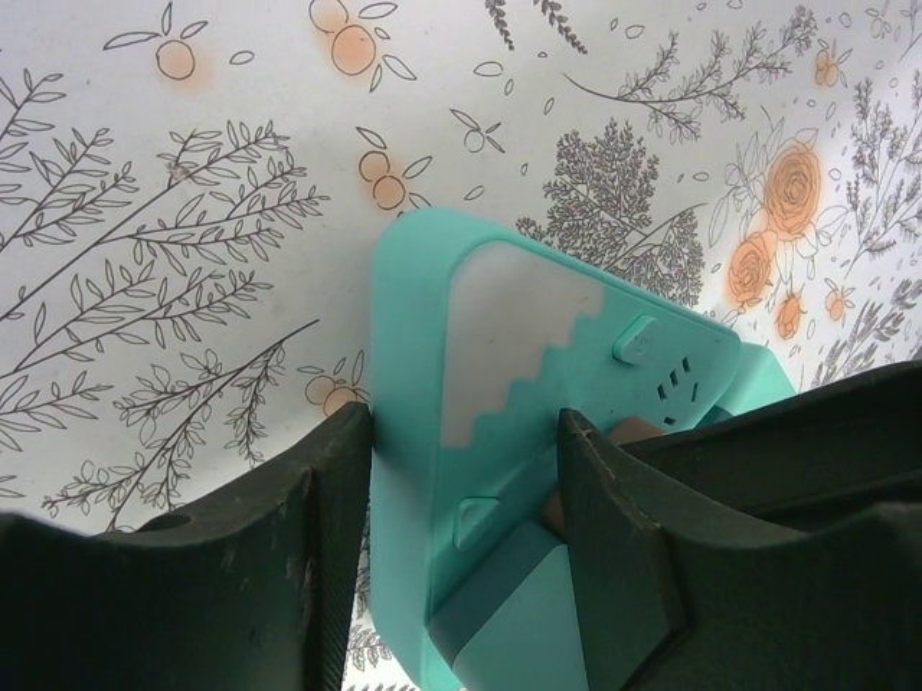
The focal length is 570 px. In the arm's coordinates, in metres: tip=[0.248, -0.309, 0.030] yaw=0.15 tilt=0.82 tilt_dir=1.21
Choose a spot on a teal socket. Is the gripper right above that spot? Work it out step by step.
Teal socket: pixel (490, 360)
Where the gripper would land: (460, 417)
Error right in the image ≈ -0.003 m
Error up in the image ≈ 0.020 m
Image right, in the arm's axes = (cos(yaw), sin(yaw)) = (cos(0.15), sin(0.15)) = (0.989, 0.149)
Image up, in the arm's axes = (-sin(yaw), cos(yaw)) = (-0.149, 0.989)
Move = error right * image right + error up * image up = -0.003 * (0.989, 0.149) + 0.020 * (-0.149, 0.989) = (-0.006, 0.019) m
Target = tip + move = (0.248, -0.309) + (-0.006, 0.019) = (0.242, -0.290) m
Length of the move = sqrt((-0.006)^2 + 0.019^2) = 0.01992 m
Lined up (within 0.02 m)? 0.01992 < 0.02, so yes
